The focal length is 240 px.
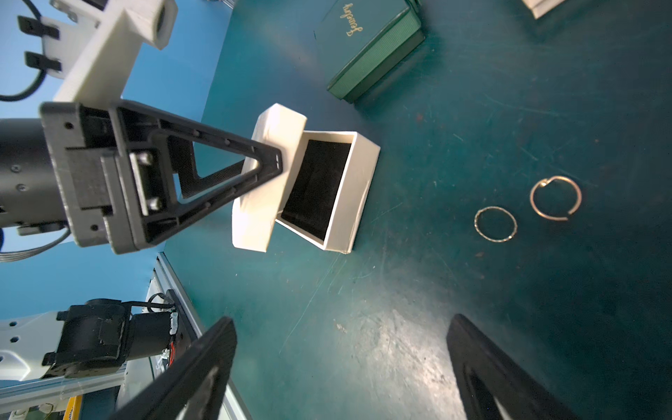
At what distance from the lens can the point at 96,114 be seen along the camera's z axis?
0.116 meters

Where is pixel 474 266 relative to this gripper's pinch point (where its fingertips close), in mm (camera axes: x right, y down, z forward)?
(74, -17, 39)

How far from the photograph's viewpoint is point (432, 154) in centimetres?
16.5

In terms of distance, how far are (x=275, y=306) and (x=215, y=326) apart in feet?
0.559

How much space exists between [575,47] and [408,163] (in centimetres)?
10.2

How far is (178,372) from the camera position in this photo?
0.066 m

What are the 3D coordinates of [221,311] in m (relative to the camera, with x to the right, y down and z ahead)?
(-0.159, 0.141, 0.327)

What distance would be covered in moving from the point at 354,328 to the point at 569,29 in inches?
8.46

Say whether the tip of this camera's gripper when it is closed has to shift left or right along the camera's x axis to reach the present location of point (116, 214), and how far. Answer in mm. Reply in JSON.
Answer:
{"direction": "left", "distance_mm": 110}

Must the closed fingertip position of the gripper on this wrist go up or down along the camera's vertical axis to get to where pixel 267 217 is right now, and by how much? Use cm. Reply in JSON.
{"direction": "up", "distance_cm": 4.2}

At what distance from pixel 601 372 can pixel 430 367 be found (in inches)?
2.80

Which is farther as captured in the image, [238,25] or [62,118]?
[238,25]

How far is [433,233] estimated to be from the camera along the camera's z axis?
152 mm

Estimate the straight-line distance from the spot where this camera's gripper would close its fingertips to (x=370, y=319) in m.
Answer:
0.082

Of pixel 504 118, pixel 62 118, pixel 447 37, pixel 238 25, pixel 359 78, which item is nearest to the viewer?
pixel 62 118

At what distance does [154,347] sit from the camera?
0.374 meters

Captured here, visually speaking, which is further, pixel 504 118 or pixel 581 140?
pixel 504 118

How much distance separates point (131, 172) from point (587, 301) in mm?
212

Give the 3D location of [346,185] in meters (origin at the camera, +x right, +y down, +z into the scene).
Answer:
(0.008, -0.012, 0.177)

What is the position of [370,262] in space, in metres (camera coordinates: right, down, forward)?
(0.027, 0.043, 0.180)

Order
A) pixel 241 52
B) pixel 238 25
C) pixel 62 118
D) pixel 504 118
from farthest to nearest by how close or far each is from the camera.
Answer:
pixel 238 25 > pixel 241 52 > pixel 504 118 > pixel 62 118

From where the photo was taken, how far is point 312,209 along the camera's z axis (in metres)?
0.212

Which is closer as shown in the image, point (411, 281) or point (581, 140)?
point (581, 140)

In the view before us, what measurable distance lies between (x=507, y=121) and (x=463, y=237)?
68mm

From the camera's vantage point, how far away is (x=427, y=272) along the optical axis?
0.150 meters

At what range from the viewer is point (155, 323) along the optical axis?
0.383m

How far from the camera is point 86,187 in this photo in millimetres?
110
